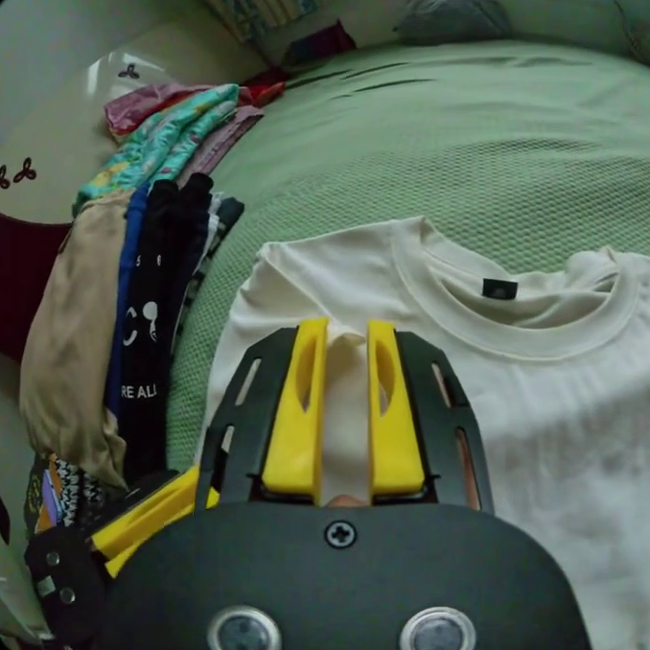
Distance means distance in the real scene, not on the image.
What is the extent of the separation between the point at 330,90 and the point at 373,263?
26.41 inches

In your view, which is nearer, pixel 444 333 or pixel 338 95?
pixel 444 333

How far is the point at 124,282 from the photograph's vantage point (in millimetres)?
235

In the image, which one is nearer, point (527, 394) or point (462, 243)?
point (527, 394)

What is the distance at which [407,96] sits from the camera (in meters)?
0.365

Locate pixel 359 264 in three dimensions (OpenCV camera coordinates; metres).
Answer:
(0.027, -0.050, 0.214)

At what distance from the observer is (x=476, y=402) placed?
0.135 metres

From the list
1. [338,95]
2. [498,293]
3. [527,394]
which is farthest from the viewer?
[338,95]

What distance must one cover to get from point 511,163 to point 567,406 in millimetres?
237

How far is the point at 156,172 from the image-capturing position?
1.609 feet

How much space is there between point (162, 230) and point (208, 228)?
0.070 m

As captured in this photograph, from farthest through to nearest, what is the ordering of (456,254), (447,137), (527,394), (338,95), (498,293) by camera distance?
(338,95) → (447,137) → (456,254) → (498,293) → (527,394)

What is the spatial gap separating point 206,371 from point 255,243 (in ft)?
0.505

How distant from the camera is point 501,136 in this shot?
0.729 ft

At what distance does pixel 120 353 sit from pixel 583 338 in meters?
0.384

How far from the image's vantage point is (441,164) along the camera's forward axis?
238 mm

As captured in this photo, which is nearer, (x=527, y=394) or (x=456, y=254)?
(x=527, y=394)

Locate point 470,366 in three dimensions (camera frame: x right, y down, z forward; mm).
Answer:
(87, 25, 146)

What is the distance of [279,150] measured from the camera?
0.446m

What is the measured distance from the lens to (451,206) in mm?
209

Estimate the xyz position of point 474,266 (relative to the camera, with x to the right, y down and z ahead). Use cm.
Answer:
(10.5, -4.2, 16.9)

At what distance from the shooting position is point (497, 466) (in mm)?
116

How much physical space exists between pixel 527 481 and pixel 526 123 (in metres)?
0.386
